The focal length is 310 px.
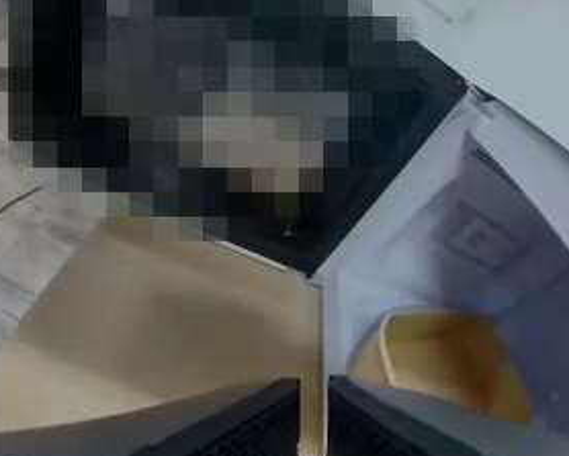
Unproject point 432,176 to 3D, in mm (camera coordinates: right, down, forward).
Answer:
(111, -39, 215)

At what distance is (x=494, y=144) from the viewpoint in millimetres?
162

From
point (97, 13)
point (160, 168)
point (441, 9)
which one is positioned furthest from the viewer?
point (441, 9)

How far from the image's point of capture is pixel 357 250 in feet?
0.897

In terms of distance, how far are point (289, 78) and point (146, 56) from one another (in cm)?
11.2

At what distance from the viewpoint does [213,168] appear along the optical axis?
10.41 inches

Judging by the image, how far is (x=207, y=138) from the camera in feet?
0.820

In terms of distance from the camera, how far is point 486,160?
20.0 cm

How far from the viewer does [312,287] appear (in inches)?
12.64

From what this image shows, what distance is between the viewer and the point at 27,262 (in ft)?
2.852

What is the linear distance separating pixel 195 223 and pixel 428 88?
23.0cm

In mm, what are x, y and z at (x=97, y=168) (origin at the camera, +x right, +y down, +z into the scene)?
(-171, -53, 260)

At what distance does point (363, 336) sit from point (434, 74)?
0.210 m

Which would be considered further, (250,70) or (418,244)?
(418,244)

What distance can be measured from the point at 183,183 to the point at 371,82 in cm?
17.9

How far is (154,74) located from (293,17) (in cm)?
11.6

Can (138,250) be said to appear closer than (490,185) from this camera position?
No

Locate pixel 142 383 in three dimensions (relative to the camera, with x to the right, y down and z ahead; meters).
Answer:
(-0.101, 0.108, 0.197)

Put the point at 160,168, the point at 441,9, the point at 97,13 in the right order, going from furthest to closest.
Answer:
the point at 441,9
the point at 160,168
the point at 97,13

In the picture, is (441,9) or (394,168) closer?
(394,168)

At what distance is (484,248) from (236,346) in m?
0.266

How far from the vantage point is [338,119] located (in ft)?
0.722

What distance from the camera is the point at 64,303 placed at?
208 mm
